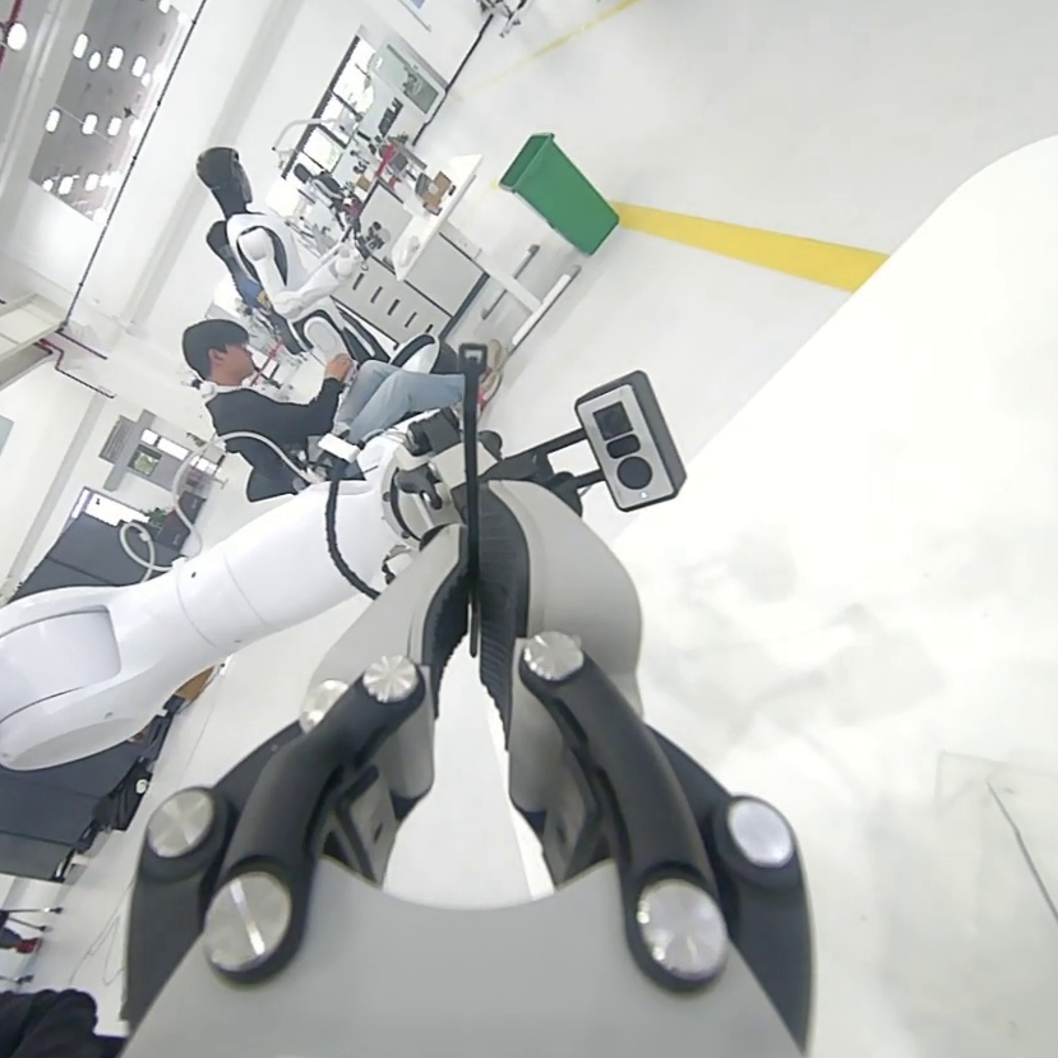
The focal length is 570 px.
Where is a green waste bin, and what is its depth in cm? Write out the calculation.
Pixel: (543, 178)
Edge pixels: (519, 154), (611, 231)
Span in pixels = sqrt((611 - 519)**2 + (231 - 154)**2) = 120 px
Physical span ~ 48.7 cm
Distance = focal length * physical span / span in pixels = 570 * 48.7 / 120 = 231.3 cm
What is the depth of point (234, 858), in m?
0.06
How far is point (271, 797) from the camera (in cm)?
7.0
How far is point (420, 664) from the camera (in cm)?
9.1
